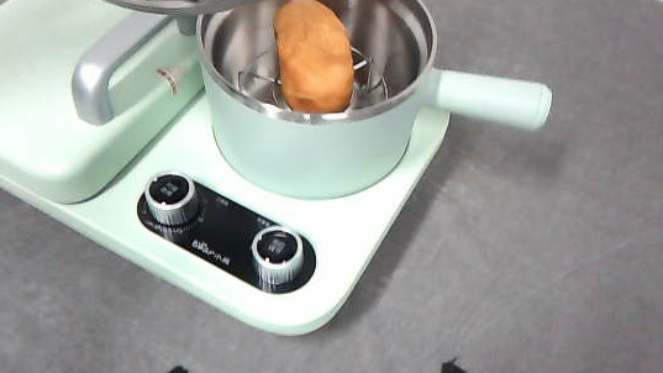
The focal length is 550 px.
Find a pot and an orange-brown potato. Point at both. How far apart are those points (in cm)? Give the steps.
Pot: at (316, 141), depth ≈ 34.5 cm
Orange-brown potato: at (315, 56), depth ≈ 35.6 cm
Offset in the image plane ≈ 5.6 cm
Depth offset = 35.6 - 34.5 = 1.1 cm
Straight-line distance = √(offset in the image plane² + depth offset²) = √(5.6² + 1.1²) = 5.7 cm
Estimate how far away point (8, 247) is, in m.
0.430
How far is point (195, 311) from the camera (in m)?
0.411
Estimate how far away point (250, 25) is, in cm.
40.4
